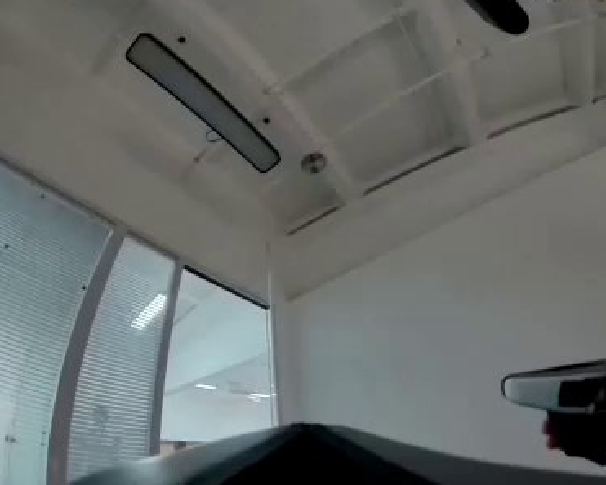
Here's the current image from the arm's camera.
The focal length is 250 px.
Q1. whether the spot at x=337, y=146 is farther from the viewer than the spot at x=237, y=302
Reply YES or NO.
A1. YES

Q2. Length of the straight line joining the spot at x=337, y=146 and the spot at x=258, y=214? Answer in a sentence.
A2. Going straight from the spot at x=337, y=146 to the spot at x=258, y=214 covers 1.14 metres.

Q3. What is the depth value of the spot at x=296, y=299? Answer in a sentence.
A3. In this image, the depth of the spot at x=296, y=299 is roughly 2.37 metres.

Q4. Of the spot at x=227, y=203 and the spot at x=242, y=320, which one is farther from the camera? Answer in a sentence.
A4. Ranking the spot at x=242, y=320 and the spot at x=227, y=203 by depth, the farther comes out as the spot at x=227, y=203.

